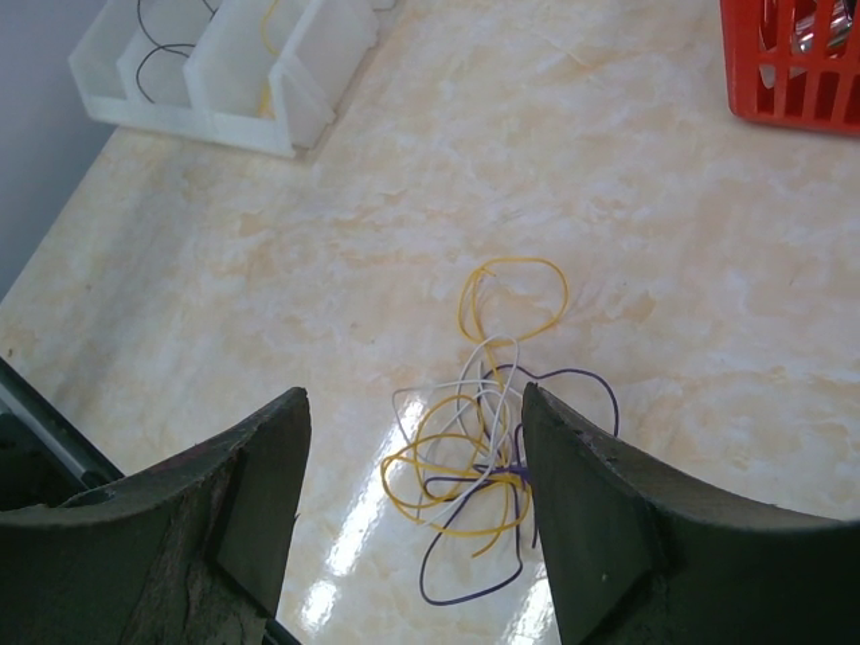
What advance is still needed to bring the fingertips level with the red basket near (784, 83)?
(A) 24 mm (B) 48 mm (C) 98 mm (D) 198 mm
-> (D) 198 mm
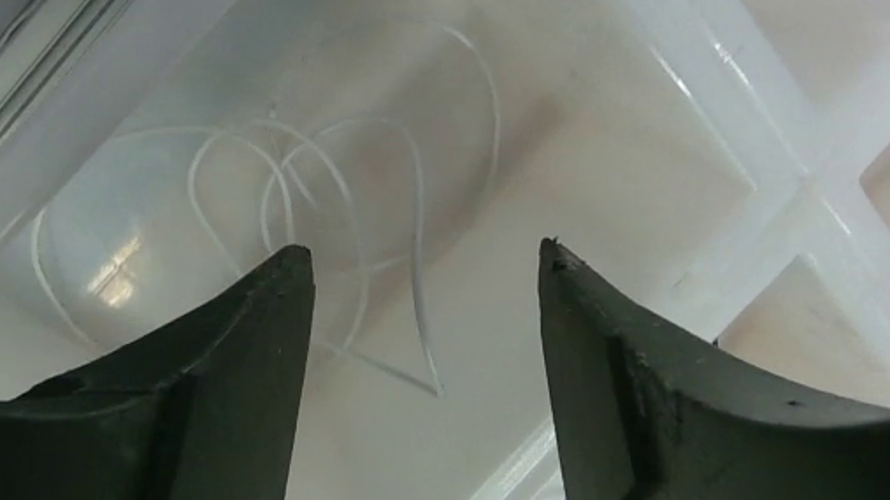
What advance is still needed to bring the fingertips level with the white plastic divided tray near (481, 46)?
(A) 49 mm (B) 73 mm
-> (B) 73 mm
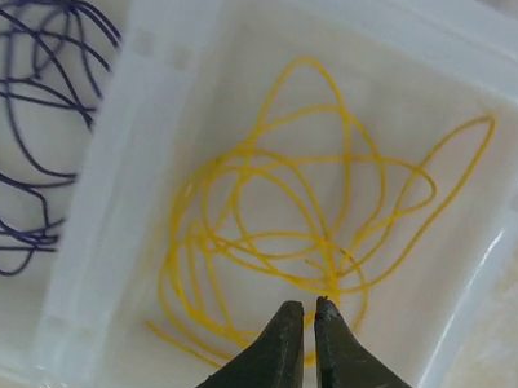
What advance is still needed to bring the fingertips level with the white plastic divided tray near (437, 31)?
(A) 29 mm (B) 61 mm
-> (B) 61 mm
